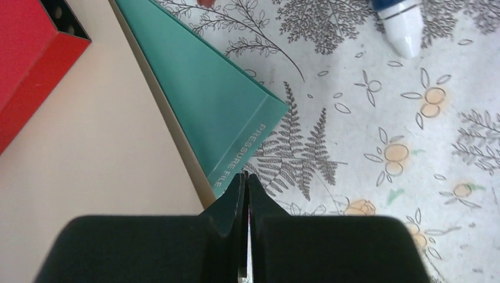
How far off is the red folder at [44, 38] from whoever took this picture (centimeters)? 14.4 centimeters
Work out how far left or right the red folder at [44, 38] is from the claw. Give it in centimeters. left 11.6 centimeters
